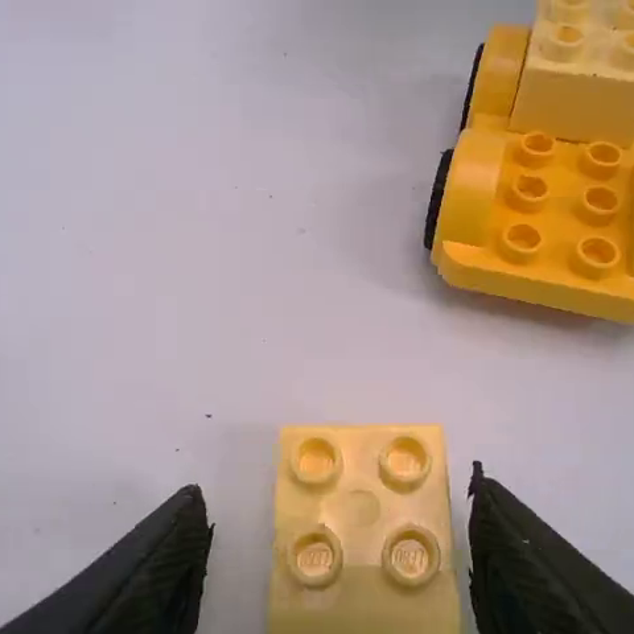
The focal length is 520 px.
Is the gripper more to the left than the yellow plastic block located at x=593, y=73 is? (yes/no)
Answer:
Yes
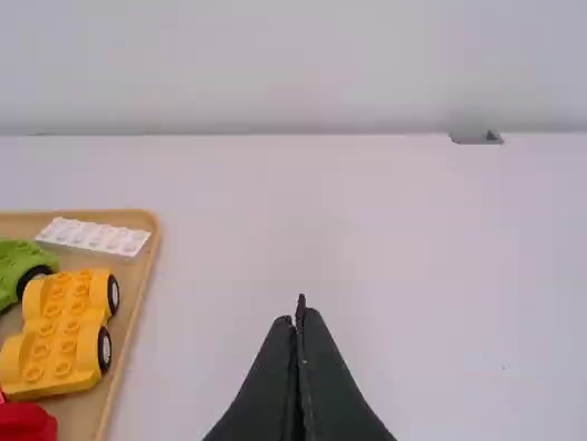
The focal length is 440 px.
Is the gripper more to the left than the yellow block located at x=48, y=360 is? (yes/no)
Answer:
No
